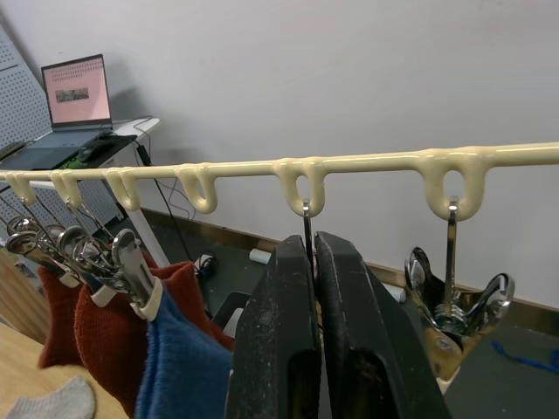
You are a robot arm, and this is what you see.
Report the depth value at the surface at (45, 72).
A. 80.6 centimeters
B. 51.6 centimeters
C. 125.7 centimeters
C
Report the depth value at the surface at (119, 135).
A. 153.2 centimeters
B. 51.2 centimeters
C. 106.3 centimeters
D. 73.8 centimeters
C
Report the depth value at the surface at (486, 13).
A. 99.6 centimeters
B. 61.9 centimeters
B
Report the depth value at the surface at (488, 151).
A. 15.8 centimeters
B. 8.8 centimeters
B
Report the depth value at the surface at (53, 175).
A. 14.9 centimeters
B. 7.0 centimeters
A
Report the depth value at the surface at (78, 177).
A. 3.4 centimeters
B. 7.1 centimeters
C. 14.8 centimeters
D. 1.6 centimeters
C
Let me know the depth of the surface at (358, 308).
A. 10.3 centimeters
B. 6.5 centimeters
B
